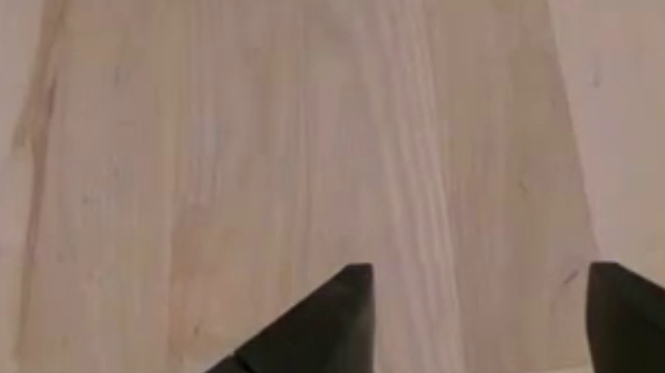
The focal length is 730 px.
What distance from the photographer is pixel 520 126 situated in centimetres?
24.9

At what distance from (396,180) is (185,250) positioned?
7.4cm

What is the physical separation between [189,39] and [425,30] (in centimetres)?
8.9

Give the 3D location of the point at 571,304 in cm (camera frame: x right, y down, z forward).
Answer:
(7.6, 3.7, 22.4)

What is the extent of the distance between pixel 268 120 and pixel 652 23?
0.147 meters

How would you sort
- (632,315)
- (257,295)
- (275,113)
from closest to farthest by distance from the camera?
(632,315) → (257,295) → (275,113)

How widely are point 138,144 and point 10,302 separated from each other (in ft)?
0.214

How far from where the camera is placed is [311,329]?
0.268ft

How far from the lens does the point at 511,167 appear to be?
0.244 m

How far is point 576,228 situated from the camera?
23.3cm

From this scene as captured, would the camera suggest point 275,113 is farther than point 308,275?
Yes

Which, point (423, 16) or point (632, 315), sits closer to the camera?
point (632, 315)

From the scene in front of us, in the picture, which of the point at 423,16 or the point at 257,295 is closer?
the point at 257,295

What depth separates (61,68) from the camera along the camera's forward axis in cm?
28.0

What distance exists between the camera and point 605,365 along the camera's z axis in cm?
9.5

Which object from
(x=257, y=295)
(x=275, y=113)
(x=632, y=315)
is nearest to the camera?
(x=632, y=315)

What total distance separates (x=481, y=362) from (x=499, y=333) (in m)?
0.011

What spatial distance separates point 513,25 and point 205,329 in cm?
15.3

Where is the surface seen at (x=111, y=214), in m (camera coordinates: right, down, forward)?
(-0.074, 0.009, 0.254)

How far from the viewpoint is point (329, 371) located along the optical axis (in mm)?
72

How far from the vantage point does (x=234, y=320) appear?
23.5 cm

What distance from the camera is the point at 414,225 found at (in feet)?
0.788

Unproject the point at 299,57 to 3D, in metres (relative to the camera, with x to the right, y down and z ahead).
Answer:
(-0.011, -0.048, 0.271)
